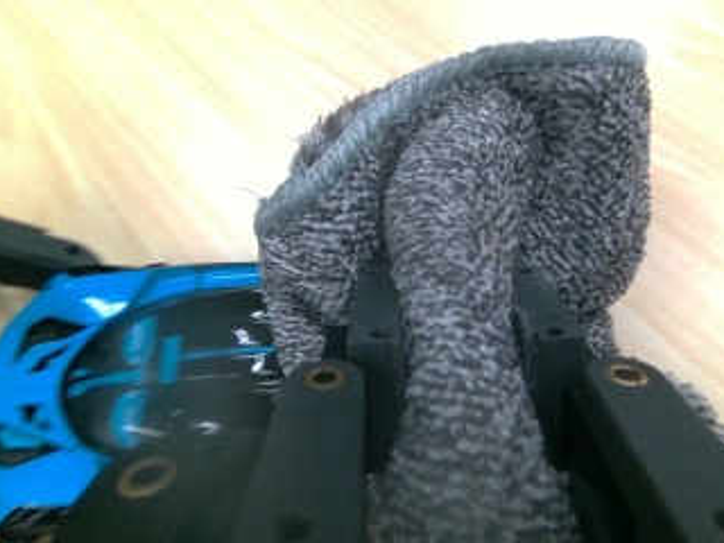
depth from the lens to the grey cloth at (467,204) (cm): 7.8
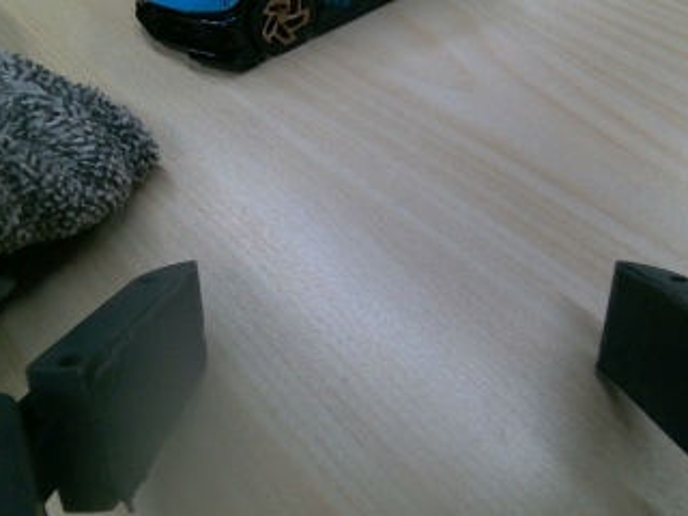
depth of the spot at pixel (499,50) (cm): 14.5
